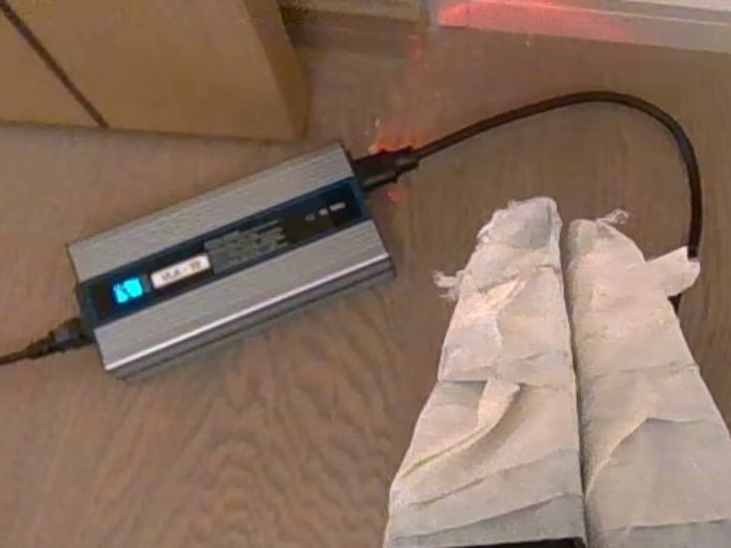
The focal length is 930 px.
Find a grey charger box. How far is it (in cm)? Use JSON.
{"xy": [265, 247], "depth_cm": 71.0}
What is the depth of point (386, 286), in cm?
76.0
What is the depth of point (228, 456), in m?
0.720
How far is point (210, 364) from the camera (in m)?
0.741
